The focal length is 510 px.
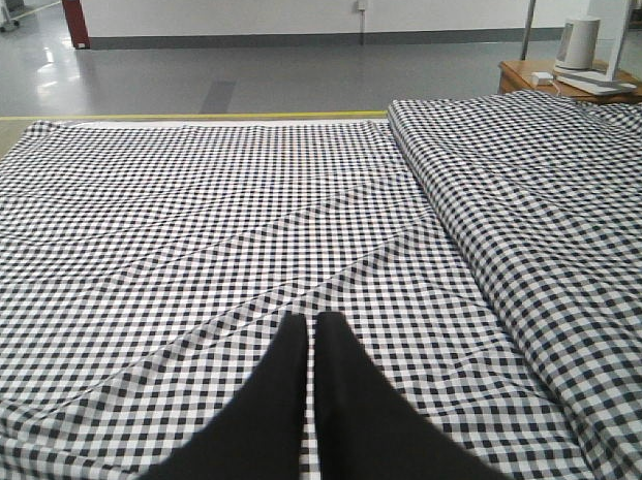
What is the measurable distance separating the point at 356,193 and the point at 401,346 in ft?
1.447

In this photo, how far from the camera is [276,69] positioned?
3.875 metres

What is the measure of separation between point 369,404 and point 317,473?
530mm

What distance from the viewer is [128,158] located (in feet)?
4.127

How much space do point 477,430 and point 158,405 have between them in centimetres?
37.8

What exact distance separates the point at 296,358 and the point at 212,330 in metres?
0.662

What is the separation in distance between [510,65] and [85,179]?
1581mm

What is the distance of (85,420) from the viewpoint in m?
0.605

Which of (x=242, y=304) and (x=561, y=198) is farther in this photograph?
(x=561, y=198)

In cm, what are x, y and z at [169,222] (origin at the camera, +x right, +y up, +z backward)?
(-30.0, 3.4, -99.6)

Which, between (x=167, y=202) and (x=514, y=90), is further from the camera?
(x=514, y=90)

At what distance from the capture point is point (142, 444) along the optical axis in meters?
0.584

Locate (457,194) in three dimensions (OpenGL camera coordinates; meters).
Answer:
(0.251, 0.083, -0.936)

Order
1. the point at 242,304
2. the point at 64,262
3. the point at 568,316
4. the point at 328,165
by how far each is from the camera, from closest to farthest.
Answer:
the point at 568,316, the point at 242,304, the point at 64,262, the point at 328,165

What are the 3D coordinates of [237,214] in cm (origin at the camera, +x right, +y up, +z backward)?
(-16.9, 5.2, -102.0)

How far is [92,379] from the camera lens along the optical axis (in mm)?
665

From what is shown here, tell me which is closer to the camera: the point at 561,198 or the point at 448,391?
the point at 448,391

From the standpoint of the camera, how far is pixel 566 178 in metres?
0.958

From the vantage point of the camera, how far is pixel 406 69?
3.802 metres

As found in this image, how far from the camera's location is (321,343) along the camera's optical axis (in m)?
0.099

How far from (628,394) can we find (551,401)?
9.9 cm

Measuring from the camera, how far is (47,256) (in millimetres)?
906

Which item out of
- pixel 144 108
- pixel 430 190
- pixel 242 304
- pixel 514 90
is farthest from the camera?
pixel 144 108
